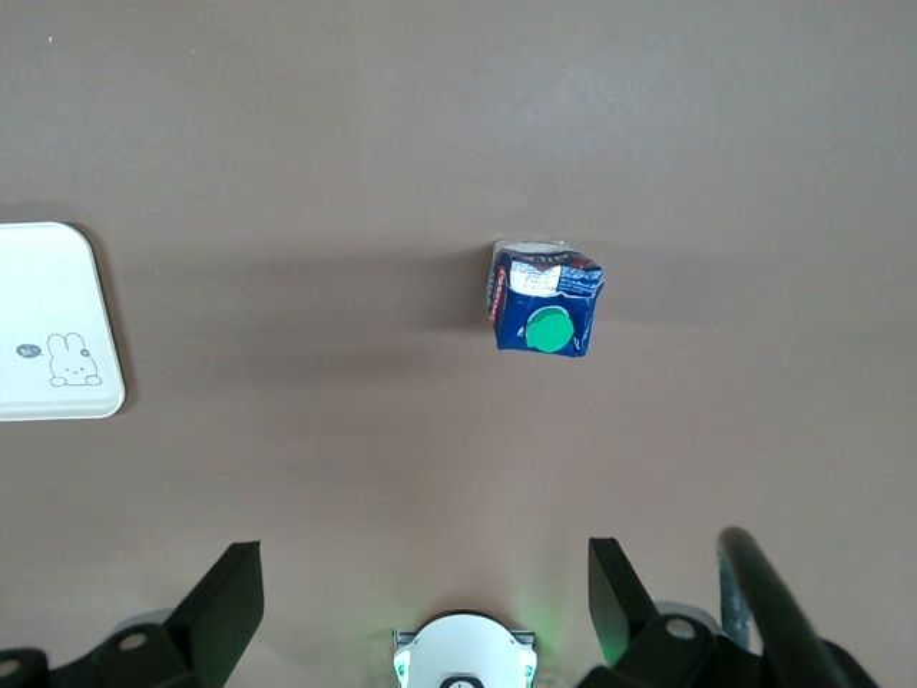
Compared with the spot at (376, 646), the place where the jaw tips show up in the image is higher.
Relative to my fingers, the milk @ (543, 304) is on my right.
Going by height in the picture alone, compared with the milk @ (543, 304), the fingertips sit lower.
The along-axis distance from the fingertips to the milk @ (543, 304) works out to 231 millimetres.
